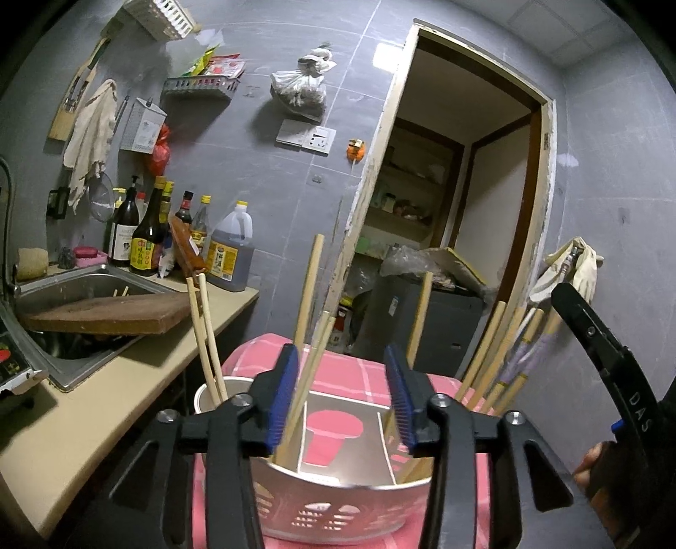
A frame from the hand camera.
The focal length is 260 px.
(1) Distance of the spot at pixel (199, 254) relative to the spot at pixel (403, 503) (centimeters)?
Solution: Around 70.7 cm.
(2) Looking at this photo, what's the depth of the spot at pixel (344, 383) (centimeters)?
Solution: Around 39.6 cm.
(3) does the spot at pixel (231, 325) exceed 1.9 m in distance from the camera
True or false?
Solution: False.
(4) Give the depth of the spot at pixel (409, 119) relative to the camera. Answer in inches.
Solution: Around 72.3 in.
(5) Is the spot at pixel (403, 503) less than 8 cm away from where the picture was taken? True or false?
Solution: False.
